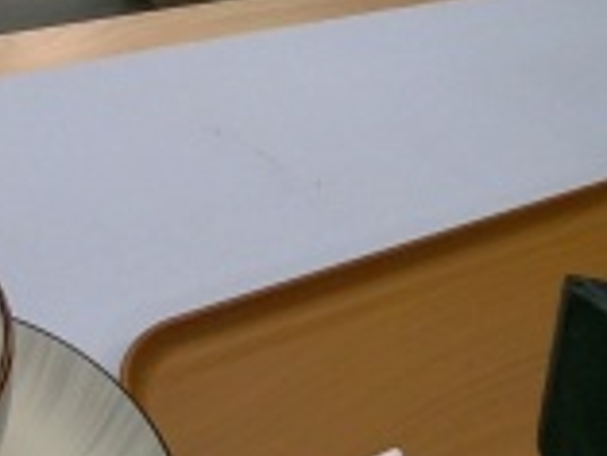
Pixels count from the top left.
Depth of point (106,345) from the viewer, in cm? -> 29.1 cm
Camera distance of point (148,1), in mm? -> 2001 mm
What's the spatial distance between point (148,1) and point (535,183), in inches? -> 67.5 in
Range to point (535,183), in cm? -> 43.8 cm
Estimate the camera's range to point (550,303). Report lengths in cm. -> 36.0 cm
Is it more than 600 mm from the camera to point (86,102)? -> No
